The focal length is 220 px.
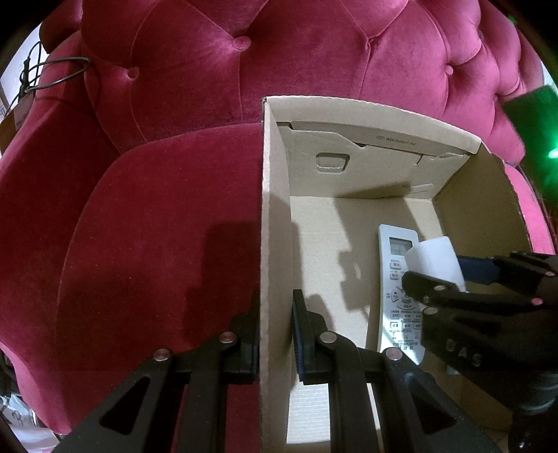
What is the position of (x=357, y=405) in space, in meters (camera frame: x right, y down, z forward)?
(0.024, 0.047, 0.044)

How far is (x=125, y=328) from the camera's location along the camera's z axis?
0.556 ft

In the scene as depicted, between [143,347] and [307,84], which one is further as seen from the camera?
[307,84]

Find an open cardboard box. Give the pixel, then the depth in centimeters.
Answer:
(384, 157), 16.7 centimeters

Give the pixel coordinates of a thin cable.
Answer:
(52,73)

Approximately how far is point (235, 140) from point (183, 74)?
14.1 centimetres

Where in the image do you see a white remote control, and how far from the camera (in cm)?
(394, 286), 16.2 cm

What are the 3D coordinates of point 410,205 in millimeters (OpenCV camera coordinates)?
(162, -41, 217)

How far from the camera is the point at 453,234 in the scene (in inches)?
7.38

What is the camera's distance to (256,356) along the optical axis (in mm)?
71

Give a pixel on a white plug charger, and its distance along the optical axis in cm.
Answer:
[436, 258], 12.4 cm

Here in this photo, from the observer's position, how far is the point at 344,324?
0.170 metres

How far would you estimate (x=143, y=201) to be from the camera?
243 millimetres

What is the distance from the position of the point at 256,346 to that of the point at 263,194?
0.208 ft

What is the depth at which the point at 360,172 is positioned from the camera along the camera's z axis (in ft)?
0.614

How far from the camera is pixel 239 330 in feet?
0.274

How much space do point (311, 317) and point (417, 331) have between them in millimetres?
118

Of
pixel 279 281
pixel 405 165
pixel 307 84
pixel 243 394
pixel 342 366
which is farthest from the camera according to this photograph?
pixel 307 84

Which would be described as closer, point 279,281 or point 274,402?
point 274,402

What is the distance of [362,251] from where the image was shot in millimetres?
197

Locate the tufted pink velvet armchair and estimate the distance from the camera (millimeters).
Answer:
(209, 87), 254 millimeters

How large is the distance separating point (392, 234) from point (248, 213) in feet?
0.486
